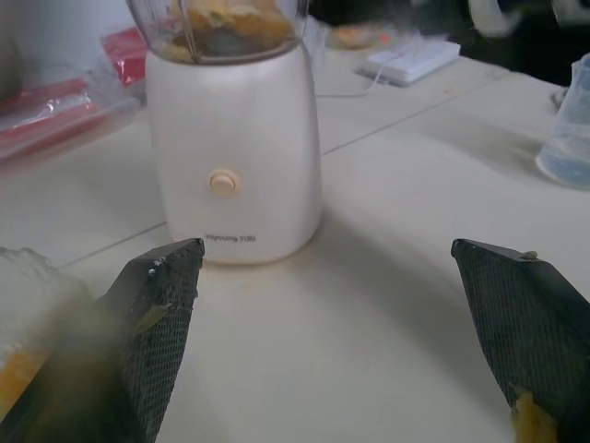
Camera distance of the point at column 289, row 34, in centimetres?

21.8

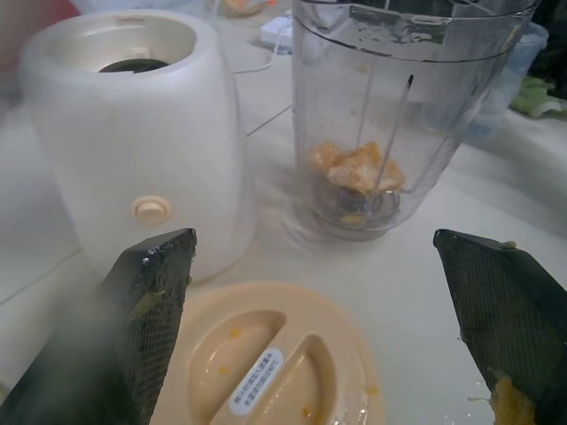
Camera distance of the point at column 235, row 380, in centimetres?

18.7

